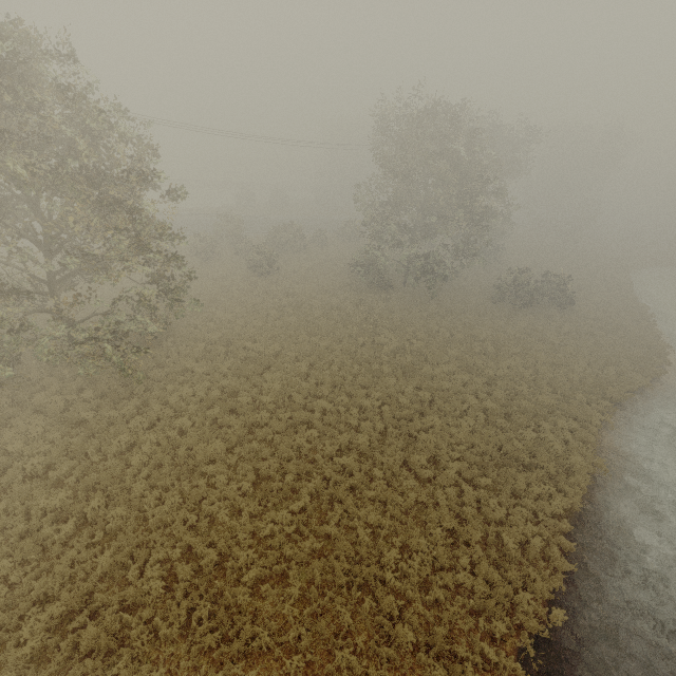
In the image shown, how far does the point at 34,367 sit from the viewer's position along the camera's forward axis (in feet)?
54.5

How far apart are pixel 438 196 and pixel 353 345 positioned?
13.9 metres

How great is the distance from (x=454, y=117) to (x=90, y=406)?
27.4 meters

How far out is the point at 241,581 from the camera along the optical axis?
33.6 feet

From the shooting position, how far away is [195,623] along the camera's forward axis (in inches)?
358

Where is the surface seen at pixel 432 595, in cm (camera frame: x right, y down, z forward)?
(284, 773, 1016)

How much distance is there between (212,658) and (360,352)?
1534 centimetres

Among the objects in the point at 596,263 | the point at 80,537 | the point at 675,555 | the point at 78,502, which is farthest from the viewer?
the point at 596,263

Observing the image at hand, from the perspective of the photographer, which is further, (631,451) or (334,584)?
(631,451)

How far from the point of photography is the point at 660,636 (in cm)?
1021

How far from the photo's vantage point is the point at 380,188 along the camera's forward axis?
99.6 feet

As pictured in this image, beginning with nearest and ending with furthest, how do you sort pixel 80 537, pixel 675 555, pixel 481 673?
pixel 481 673, pixel 80 537, pixel 675 555

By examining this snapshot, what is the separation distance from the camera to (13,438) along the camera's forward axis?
523 inches

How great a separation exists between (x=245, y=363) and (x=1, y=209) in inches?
501

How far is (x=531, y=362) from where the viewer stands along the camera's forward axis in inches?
884

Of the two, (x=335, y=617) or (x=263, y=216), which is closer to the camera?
(x=335, y=617)

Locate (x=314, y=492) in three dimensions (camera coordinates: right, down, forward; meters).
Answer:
(-0.90, 5.86, 12.80)

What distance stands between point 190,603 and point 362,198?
29350mm

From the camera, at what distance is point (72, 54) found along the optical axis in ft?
39.3

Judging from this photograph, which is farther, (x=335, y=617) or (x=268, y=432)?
(x=268, y=432)
